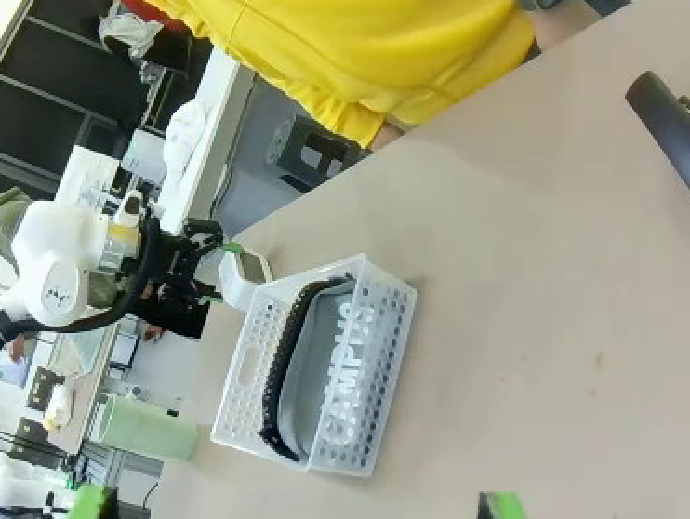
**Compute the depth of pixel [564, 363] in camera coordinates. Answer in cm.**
47.3 cm

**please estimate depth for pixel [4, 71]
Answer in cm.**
426.5 cm

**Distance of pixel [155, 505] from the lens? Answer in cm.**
119.8 cm

